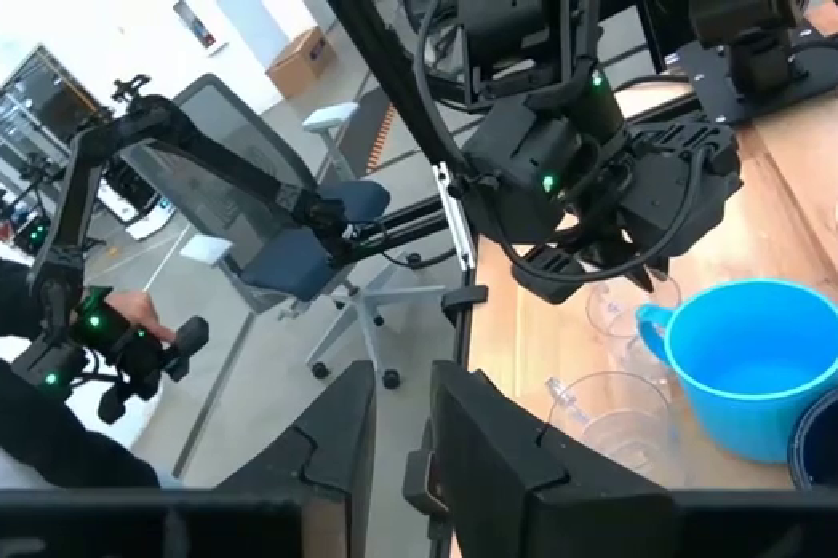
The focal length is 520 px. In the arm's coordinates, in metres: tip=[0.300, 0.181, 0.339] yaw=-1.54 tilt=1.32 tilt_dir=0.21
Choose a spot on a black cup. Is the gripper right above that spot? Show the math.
Black cup: at (832, 450)
Going straight down, the gripper lands: below the image
Error right in the image ≈ 0.111 m
Error up in the image ≈ 0.084 m
Image right, in the arm's axes = (cos(yaw), sin(yaw)) = (cos(-1.54), sin(-1.54)) = (0.031, -1.000)
Image up, in the arm's axes = (-sin(yaw), cos(yaw)) = (1.000, 0.031)
Move = error right × image right + error up × image up = 0.111 × (0.031, -1.000) + 0.084 × (1.000, 0.031) = (0.087, -0.108) m
New position = tip + move = (0.300, 0.181) + (0.087, -0.108) = (0.387, 0.073) m
Distance to move = √(0.087² + (-0.108)²) = 0.139 m
Lined up (within 0.02 m)? 0.139 ≥ 0.02, so no
